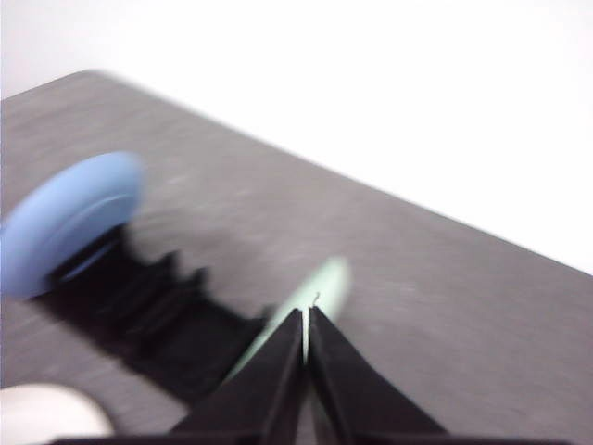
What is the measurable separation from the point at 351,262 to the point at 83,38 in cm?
79.0

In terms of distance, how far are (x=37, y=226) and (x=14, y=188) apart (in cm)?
34.3

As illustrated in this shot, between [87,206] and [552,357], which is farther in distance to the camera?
[552,357]

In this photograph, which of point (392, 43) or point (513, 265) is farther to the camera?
point (513, 265)

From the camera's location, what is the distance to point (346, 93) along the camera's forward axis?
68.4cm

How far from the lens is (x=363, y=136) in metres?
0.715

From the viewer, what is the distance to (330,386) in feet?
0.265

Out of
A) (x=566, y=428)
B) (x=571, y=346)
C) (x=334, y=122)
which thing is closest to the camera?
(x=566, y=428)

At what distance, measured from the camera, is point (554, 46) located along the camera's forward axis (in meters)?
0.507

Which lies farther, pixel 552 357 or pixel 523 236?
pixel 523 236

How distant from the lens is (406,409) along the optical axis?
0.240ft

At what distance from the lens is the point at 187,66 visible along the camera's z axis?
828 millimetres

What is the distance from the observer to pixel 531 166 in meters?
0.604

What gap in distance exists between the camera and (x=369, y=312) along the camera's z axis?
0.556 meters

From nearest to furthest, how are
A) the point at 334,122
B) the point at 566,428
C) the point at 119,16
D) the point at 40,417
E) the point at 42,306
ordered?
the point at 40,417
the point at 566,428
the point at 42,306
the point at 334,122
the point at 119,16

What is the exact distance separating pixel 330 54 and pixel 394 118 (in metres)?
0.142

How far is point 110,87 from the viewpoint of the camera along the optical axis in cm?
90.7

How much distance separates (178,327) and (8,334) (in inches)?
7.47

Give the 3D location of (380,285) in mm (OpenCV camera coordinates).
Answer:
(107, 90, 593)

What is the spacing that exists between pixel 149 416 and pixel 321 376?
41.9 centimetres

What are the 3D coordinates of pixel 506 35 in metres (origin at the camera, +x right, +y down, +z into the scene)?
(0.252, -0.232, 0.527)

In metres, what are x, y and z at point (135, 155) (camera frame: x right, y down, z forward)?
(-0.300, -0.117, 0.747)

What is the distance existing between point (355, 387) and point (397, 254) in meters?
0.575
